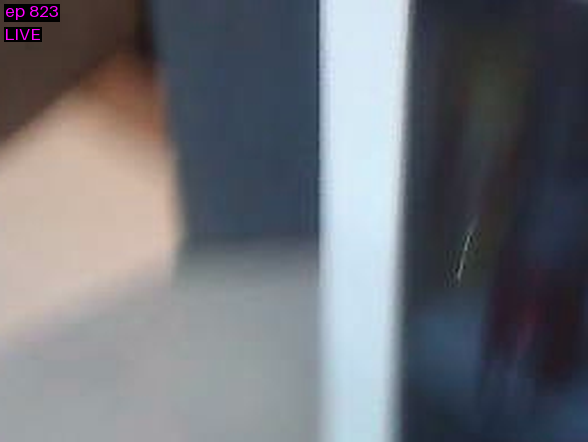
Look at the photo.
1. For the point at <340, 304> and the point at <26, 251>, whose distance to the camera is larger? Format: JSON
{"result": "point at <26, 251>"}
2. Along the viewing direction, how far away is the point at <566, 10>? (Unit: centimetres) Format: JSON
{"result_cm": 51.8}
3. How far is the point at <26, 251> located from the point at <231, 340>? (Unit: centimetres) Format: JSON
{"result_cm": 42.9}
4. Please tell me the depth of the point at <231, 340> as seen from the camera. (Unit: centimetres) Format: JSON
{"result_cm": 153.5}
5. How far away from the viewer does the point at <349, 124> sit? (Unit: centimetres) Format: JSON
{"result_cm": 68.4}
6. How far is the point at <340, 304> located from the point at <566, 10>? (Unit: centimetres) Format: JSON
{"result_cm": 32.7}
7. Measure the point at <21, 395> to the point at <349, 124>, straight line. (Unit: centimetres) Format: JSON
{"result_cm": 92.4}
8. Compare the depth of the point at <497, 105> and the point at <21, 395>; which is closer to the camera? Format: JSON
{"result": "point at <497, 105>"}
